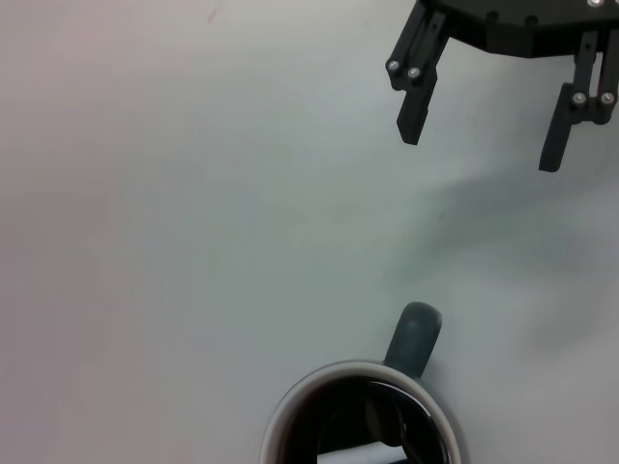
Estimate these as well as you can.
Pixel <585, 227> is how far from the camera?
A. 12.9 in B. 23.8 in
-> A
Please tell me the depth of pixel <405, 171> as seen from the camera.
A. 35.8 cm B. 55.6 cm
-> A
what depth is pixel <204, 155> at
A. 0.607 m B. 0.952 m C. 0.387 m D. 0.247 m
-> C
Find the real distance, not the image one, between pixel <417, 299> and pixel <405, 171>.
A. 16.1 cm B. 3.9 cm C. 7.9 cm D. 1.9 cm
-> C
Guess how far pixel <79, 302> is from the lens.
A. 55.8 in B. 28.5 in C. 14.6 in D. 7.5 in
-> C
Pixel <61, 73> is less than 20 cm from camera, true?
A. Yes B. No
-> B
